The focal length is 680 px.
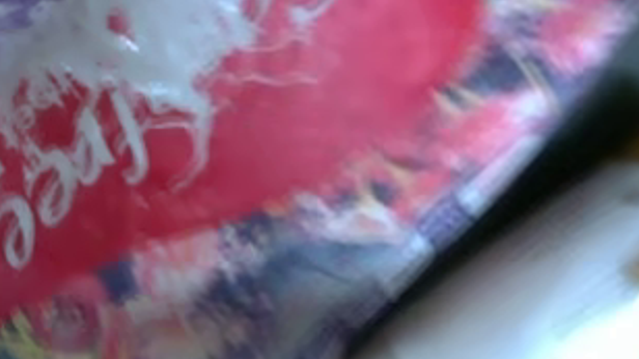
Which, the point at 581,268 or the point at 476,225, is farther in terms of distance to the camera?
the point at 476,225

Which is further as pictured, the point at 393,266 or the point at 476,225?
the point at 476,225

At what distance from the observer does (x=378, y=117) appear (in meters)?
0.112

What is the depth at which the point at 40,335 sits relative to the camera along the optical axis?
0.103 metres

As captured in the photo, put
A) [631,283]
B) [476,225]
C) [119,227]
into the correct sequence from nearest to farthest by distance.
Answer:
[119,227], [631,283], [476,225]

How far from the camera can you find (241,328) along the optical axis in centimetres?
10.7

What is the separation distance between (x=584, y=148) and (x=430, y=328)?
64 millimetres

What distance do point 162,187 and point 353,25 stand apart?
40 millimetres

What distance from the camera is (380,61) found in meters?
0.112

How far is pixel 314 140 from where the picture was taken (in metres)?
0.110

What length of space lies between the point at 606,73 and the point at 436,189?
100 millimetres

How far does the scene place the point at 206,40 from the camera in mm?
110

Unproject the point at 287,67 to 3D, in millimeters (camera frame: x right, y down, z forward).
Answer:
(-6, -18, 110)

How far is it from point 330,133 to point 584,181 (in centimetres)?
9.0

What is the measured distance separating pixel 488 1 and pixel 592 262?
0.246 ft

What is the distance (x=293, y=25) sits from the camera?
0.111 meters

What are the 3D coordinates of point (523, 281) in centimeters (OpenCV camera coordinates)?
(4.6, 2.4, 16.7)

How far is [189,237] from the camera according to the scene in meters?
0.107

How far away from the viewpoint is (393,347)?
172 millimetres

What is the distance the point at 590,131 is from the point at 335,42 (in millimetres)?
105

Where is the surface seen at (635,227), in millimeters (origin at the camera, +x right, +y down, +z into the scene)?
(68, 11, 164)

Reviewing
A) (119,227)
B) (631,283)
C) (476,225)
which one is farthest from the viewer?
(476,225)

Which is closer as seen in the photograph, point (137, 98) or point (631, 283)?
point (137, 98)
